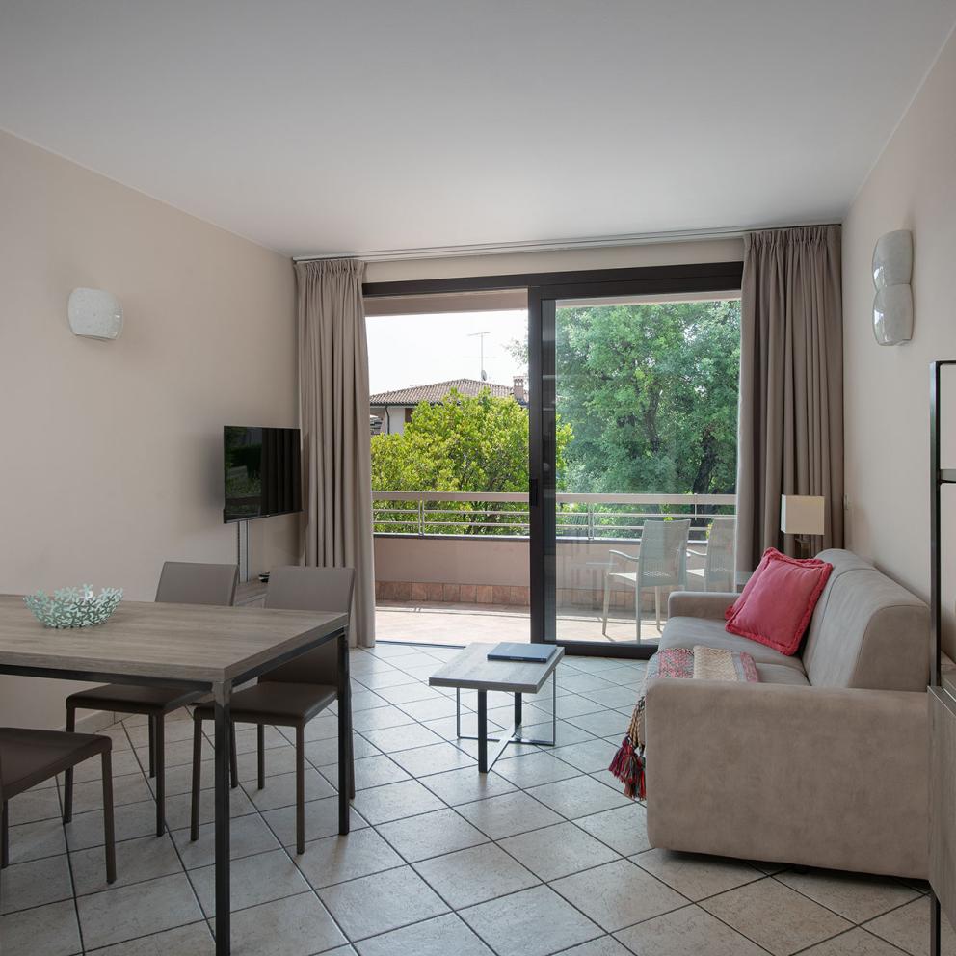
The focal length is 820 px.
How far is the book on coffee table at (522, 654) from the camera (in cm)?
380.7
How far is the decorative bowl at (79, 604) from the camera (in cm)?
272.7
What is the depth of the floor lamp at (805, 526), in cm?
449.2
